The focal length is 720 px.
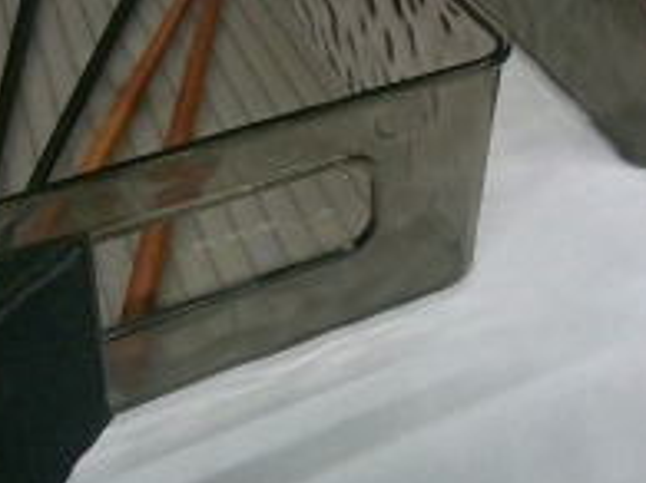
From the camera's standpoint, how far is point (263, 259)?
0.218m

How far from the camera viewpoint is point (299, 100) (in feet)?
0.873

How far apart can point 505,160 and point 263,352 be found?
4.27 inches

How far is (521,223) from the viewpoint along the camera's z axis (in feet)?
0.730

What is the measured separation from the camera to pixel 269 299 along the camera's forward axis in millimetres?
177

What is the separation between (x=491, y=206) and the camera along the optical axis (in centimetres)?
22.8

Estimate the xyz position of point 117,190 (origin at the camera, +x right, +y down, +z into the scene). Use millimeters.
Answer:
(-38, -10, 138)

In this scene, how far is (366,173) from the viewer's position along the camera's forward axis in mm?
161

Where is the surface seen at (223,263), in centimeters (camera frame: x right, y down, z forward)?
(-2.9, 0.6, 21.8)

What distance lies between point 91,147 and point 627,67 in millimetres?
176

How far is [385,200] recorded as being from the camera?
0.168 meters

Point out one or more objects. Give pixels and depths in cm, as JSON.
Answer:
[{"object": "chopstick bin", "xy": [233, 193], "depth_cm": 15.0}]

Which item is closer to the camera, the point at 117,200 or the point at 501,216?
the point at 117,200

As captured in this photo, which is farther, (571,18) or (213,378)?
(571,18)

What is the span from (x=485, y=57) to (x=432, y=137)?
0.068ft

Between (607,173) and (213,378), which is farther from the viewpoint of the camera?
(607,173)

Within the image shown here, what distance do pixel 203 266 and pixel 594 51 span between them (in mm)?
147

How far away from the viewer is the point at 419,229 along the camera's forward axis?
182 millimetres
